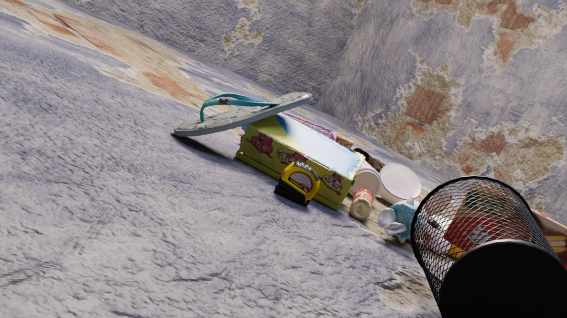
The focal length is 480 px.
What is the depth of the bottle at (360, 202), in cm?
93.2
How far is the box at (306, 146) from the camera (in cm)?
92.0
